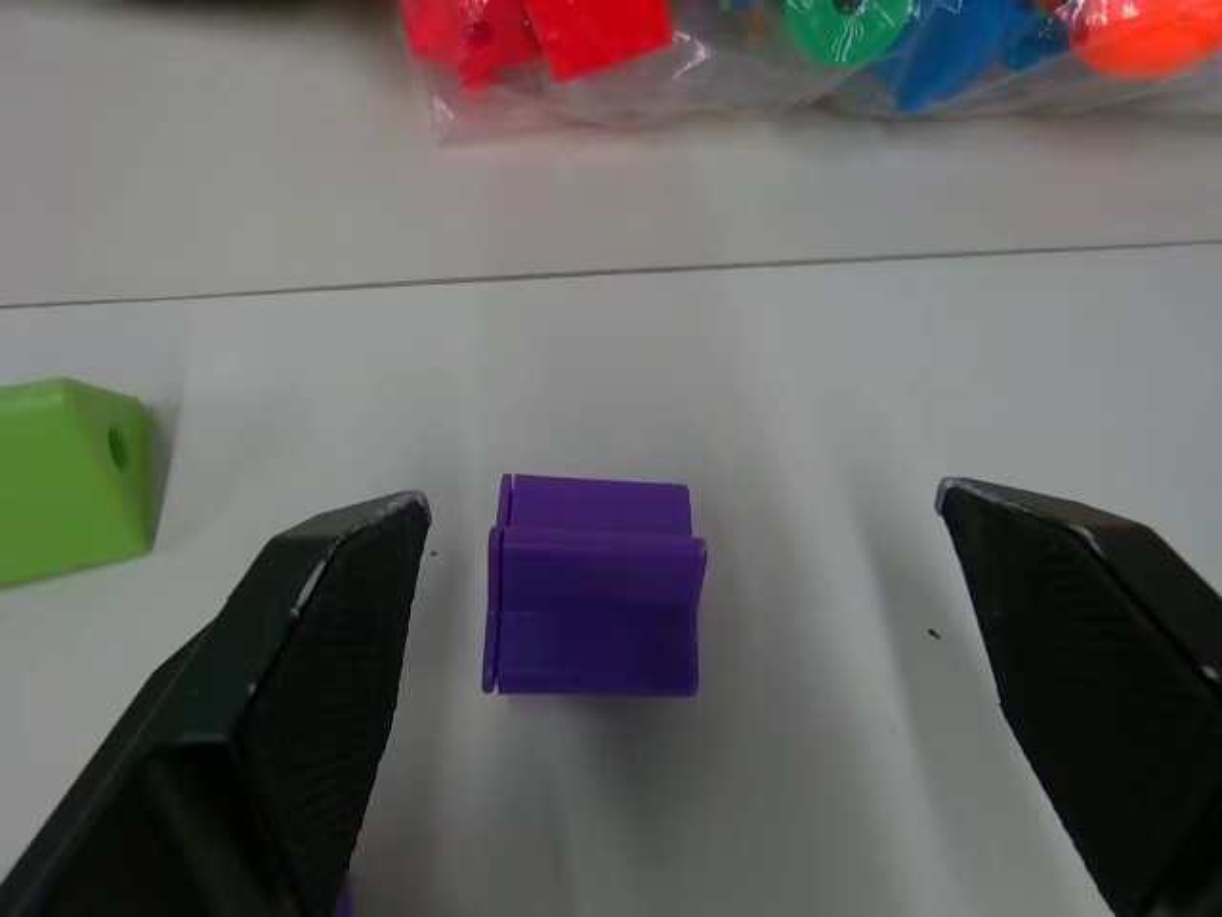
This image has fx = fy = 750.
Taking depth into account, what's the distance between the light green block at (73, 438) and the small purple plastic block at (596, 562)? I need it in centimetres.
Close to 8.6 centimetres.
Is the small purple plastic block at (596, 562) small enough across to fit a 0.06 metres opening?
yes
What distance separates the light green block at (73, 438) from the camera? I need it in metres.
Estimated at 0.118 metres.
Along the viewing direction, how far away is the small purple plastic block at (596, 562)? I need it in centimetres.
It's 11.5 centimetres away.
